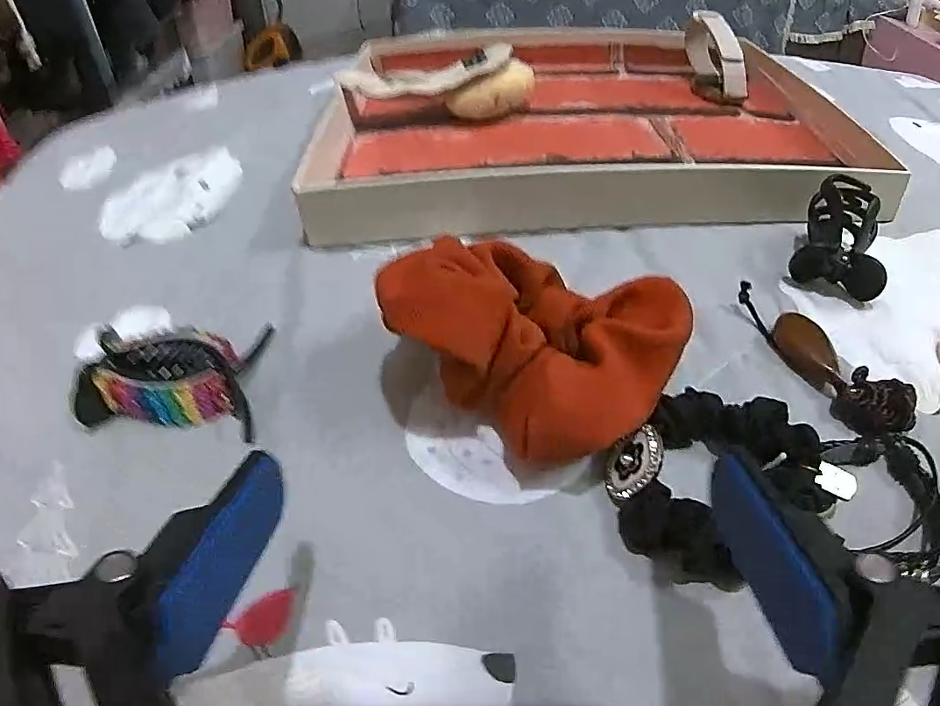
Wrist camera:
one word, left or right: which side of the orange ribbed scrunchie is the rainbow-striped hair clip on in the picture? left
How does the orange ribbed scrunchie compare with the brick-patterned tray near (617, 141) in distance from the camera? Answer farther or closer. closer
In terms of the image's left and right, which way does the rainbow-striped hair clip go to reach the brick-patterned tray near (617, 141)? right
To get to the rainbow-striped hair clip, what vertical direction in the photo does the brick-patterned tray near (617, 141) need to move in? down
Which way, up or down in the image, would the brick-patterned tray near (617, 141) have to slide to end up at the orange ribbed scrunchie? down
